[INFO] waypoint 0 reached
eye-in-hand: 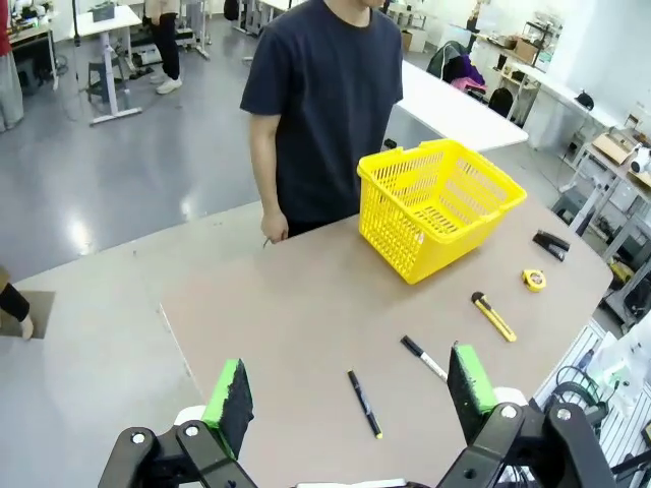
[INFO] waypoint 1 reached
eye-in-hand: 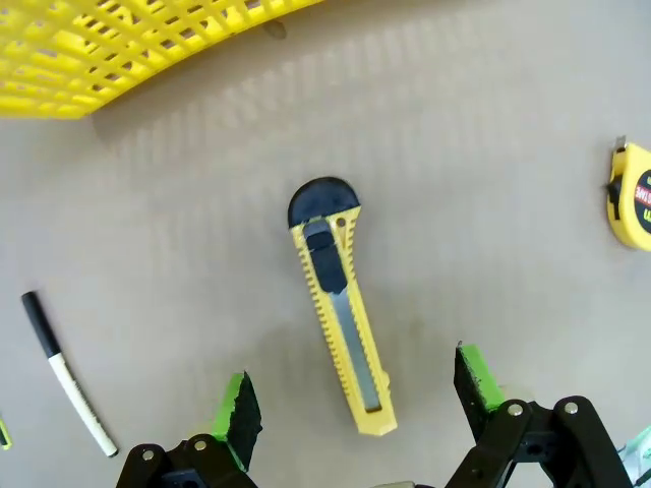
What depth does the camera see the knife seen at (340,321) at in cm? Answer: 18.6 cm
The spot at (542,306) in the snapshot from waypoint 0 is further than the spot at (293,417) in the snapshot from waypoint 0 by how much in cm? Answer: 24.8 cm
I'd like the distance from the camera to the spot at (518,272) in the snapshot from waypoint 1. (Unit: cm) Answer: 18.7 cm
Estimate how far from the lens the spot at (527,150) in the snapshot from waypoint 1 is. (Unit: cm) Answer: 18.0 cm
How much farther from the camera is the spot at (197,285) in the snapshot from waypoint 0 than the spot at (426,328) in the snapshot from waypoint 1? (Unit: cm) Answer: 50.6 cm
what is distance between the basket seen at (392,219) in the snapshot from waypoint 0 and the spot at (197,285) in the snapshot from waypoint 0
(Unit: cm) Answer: 40.8 cm
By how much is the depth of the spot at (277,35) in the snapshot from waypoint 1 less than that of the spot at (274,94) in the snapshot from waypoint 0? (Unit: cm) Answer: 61.0 cm
